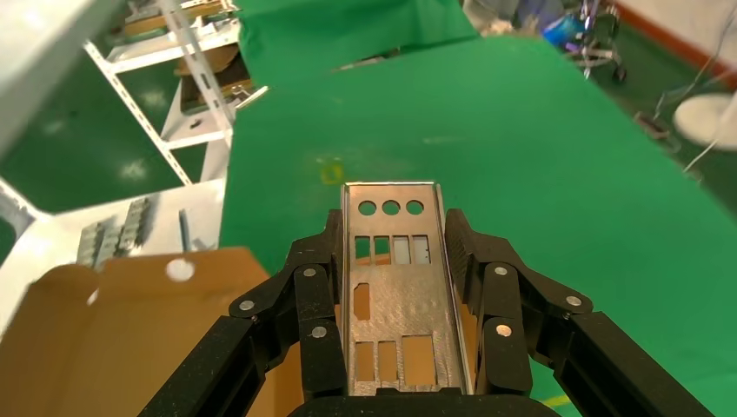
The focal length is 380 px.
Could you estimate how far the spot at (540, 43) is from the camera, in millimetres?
Approx. 610 millimetres
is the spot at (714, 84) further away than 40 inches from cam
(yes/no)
Yes
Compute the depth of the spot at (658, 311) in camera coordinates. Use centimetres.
Approx. 32.5 centimetres
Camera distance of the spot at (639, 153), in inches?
Approx. 17.3 inches
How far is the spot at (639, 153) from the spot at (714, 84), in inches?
Approx. 74.7 inches
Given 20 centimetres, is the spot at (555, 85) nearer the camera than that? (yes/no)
No
